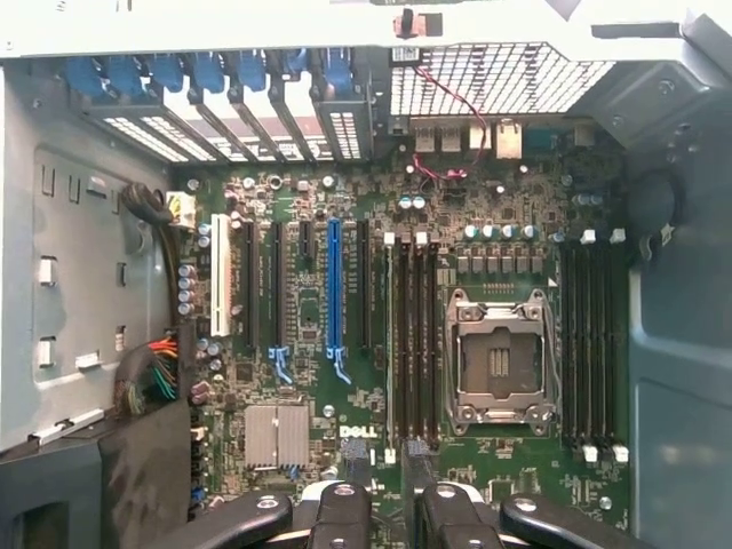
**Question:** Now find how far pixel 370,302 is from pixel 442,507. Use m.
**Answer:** 0.22m

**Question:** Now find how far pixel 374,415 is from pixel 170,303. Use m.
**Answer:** 0.17m

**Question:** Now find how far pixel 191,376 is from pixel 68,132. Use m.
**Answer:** 0.18m

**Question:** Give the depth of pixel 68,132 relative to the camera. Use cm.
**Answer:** 23cm

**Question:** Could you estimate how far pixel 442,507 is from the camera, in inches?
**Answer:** 4in

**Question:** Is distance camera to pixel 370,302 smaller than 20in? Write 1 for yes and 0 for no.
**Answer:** 1

